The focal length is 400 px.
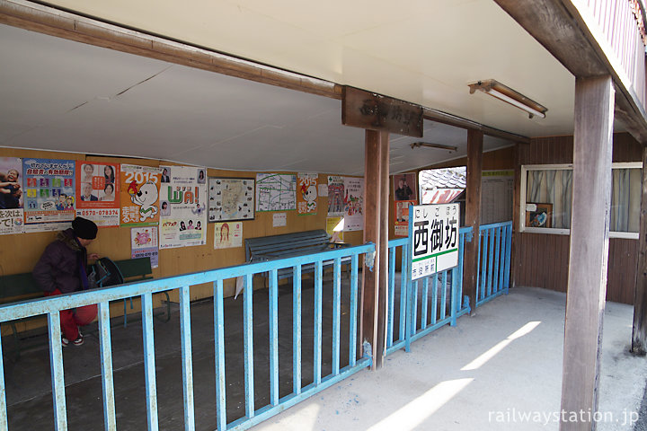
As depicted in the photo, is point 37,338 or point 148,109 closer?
point 148,109

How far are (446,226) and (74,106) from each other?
3413 mm

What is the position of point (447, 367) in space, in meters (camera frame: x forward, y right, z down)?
(3.50, 1.10, 1.34)

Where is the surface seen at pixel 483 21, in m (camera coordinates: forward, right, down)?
(1.80, 0.73, -0.88)

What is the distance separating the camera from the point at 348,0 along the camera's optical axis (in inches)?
63.4

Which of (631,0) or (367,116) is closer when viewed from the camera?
(631,0)

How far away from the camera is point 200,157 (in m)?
4.90

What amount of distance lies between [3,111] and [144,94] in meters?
1.02

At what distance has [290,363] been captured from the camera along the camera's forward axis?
3.66m

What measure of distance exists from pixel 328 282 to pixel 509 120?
376 cm

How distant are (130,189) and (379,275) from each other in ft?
10.4

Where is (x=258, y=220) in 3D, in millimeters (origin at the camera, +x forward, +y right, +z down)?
(6160, -1011, 77)

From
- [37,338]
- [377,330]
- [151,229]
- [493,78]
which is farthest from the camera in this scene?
[151,229]

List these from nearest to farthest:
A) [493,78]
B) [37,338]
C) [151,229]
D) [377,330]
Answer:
[493,78]
[377,330]
[37,338]
[151,229]

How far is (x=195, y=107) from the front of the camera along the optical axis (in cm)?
318

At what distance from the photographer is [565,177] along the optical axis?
6121mm

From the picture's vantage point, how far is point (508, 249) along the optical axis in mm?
6027

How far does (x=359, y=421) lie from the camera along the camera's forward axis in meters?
2.68

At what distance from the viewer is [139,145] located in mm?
4219

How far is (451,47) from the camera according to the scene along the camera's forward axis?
7.11ft

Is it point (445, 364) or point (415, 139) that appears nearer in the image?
point (445, 364)

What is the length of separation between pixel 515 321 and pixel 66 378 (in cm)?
468

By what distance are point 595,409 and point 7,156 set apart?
16.4ft
